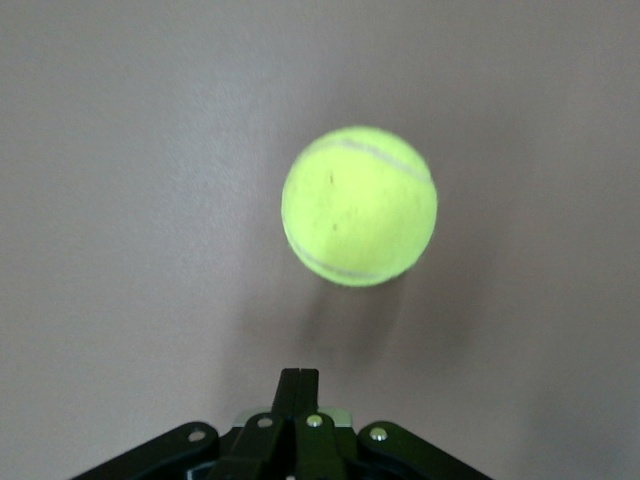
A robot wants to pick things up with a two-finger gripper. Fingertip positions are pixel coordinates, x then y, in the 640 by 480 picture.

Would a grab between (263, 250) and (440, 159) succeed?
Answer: Yes

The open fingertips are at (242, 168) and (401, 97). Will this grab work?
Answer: No

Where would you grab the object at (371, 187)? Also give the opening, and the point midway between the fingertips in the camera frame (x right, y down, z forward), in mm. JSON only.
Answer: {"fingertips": [[348, 302], [360, 111]], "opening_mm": 82, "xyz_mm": [13, -15, 167]}

